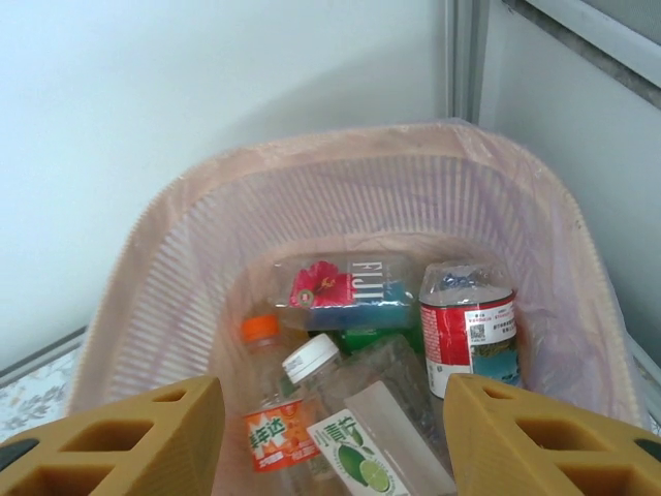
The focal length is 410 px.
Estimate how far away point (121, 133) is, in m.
0.422
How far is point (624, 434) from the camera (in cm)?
6.5
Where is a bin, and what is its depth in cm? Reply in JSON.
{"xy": [439, 190], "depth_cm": 26.0}
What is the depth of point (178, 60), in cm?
39.0
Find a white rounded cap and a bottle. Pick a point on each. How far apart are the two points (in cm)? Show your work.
White rounded cap: pixel (320, 348), depth ≈ 28.6 cm
Bottle: pixel (281, 443), depth ≈ 29.2 cm
Gap across the image ≈ 7.6 cm
Depth gap = 29.2 - 28.6 = 0.6 cm
Total distance = sqrt(gap across the image^2 + depth gap^2) = sqrt(7.6^2 + 0.6^2) = 7.6 cm
